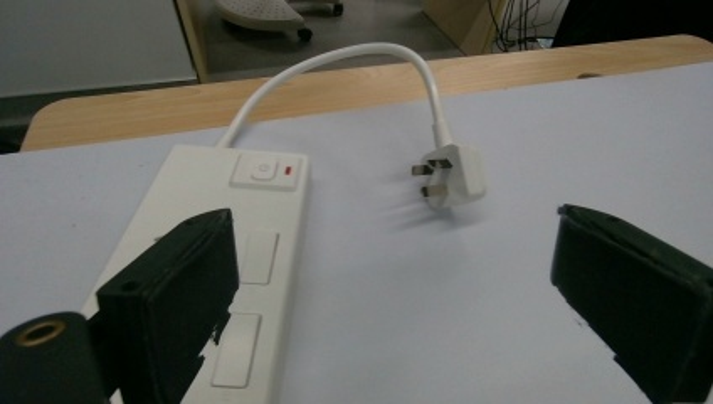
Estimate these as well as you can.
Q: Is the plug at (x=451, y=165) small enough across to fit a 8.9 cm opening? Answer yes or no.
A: Yes.
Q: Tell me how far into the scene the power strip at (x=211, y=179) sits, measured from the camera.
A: The distance from the camera to the power strip at (x=211, y=179) is 21.0 cm.
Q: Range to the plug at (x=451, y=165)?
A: Relative to the camera, the plug at (x=451, y=165) sits at a depth of 21.6 cm.
